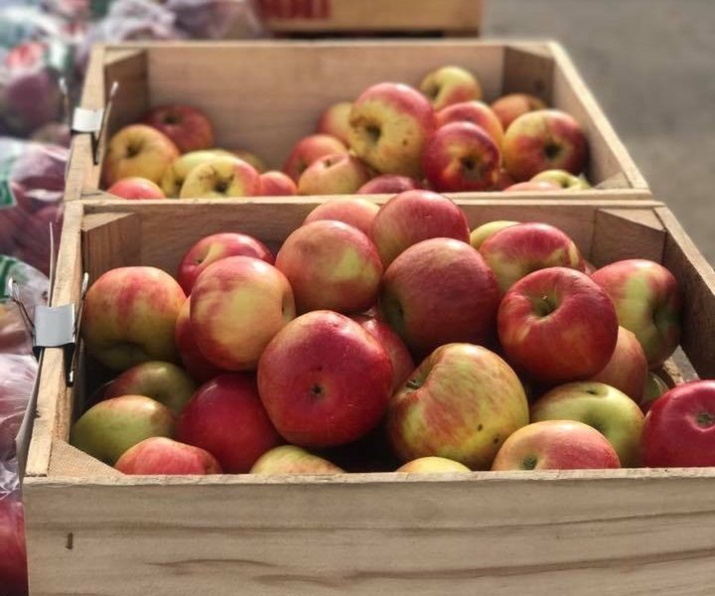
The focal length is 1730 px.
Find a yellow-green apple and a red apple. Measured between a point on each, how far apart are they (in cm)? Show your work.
Yellow-green apple: at (457, 407), depth ≈ 95.1 cm
Red apple: at (324, 380), depth ≈ 94.3 cm
Offset in the image plane ≈ 7.5 cm
Depth offset = 95.1 - 94.3 = 0.8 cm
Total distance = sqrt(offset in the image plane^2 + depth offset^2) = sqrt(7.5^2 + 0.8^2) = 7.5 cm
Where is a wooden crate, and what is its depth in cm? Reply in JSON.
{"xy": [329, 75], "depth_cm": 147.7}
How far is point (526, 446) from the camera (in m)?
0.925
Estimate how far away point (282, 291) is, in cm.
99.8
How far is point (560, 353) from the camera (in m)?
0.986
